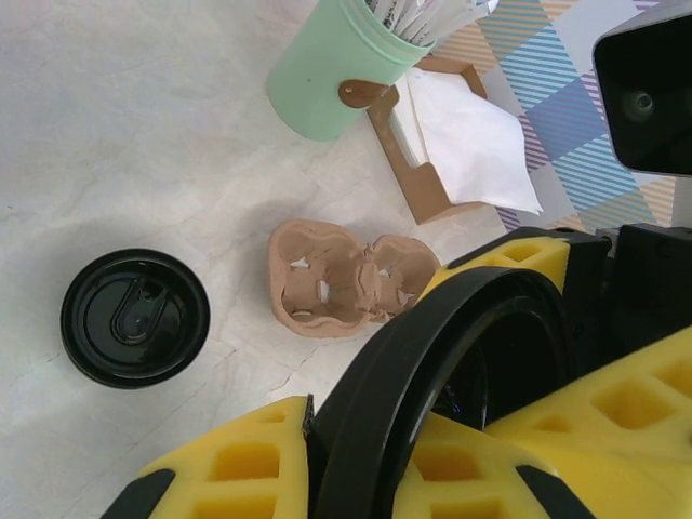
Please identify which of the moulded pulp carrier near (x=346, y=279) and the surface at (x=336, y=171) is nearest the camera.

The moulded pulp carrier near (x=346, y=279)

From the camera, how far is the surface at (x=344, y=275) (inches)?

16.2 inches

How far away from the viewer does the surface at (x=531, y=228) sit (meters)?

0.153 meters

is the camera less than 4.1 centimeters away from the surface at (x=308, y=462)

No

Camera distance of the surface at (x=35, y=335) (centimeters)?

27.8 centimeters

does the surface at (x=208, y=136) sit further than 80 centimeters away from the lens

No

